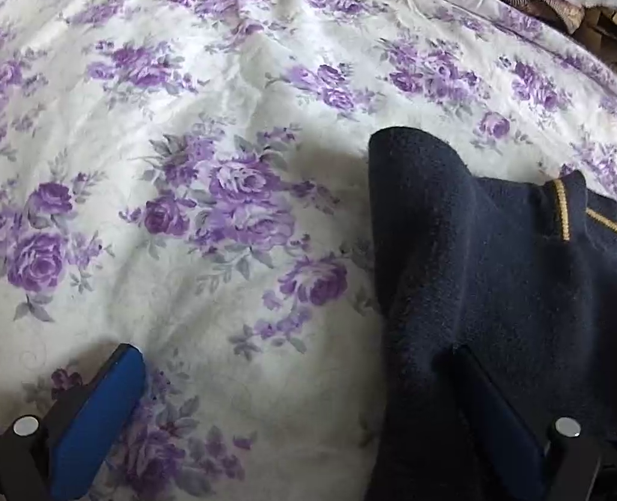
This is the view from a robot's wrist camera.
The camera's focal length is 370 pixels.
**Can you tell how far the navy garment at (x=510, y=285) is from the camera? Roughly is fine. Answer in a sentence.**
Looking through the camera, the navy garment at (x=510, y=285) is about 13 cm away.

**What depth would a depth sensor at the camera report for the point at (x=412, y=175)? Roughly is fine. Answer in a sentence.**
The distance between the camera and the point at (x=412, y=175) comes out to 12 cm.

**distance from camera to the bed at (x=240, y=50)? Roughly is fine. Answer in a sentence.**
The bed at (x=240, y=50) appears at a camera distance of 18 cm.

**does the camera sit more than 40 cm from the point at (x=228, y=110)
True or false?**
False.

